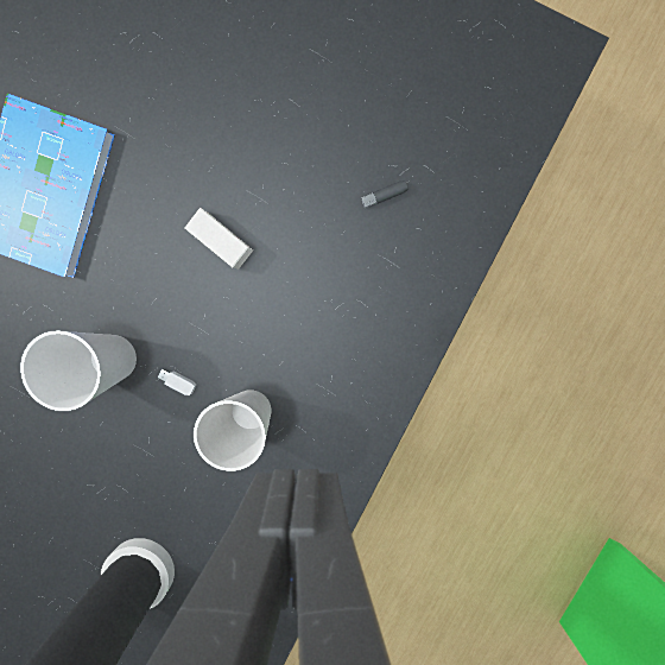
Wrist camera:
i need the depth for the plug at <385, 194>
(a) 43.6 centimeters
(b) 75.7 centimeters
a

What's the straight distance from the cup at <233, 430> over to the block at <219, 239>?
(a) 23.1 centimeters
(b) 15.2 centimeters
a

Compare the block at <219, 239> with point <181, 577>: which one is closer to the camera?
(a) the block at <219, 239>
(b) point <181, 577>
a

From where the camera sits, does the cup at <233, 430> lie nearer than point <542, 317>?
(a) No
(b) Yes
b

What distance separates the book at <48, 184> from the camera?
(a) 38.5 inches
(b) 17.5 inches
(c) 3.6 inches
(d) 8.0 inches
b

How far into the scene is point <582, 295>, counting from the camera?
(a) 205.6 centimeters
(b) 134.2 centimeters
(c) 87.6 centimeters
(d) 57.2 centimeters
b

